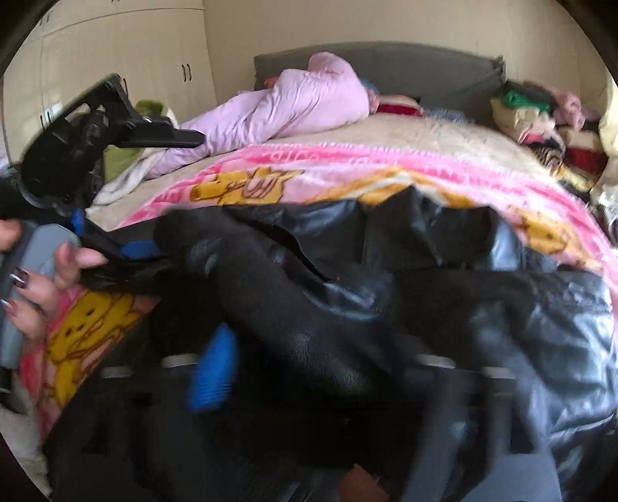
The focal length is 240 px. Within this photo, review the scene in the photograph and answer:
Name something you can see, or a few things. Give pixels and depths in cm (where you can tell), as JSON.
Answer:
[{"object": "lilac duvet", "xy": [302, 105], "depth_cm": 73.8}, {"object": "jacket", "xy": [445, 263], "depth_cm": 19.6}, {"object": "blanket", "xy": [348, 170], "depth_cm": 42.1}, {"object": "grey headboard", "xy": [406, 66], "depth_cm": 124.9}, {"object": "sleeve", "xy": [294, 317]}]

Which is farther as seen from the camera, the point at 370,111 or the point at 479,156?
the point at 370,111

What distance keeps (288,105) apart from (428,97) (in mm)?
1281

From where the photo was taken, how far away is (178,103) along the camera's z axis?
6.088 ft

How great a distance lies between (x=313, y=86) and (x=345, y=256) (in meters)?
0.809

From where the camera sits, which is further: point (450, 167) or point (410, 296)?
point (450, 167)

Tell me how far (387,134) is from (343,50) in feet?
4.373

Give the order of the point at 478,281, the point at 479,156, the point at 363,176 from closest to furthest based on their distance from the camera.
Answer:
the point at 478,281
the point at 363,176
the point at 479,156

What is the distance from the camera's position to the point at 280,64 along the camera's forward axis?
162.1cm

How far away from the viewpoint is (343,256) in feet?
0.745

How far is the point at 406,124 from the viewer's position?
0.979 metres

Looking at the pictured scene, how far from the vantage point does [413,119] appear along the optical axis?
109.7 cm

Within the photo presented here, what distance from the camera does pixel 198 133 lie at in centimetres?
11.7

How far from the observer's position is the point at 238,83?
6.683 feet

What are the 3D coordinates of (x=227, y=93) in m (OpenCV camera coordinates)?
(-0.923, -1.839, 2.170)

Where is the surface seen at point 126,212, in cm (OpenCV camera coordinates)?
(-47.3, -10.7, 48.0)

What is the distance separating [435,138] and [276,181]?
0.736 meters

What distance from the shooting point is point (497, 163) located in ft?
1.763
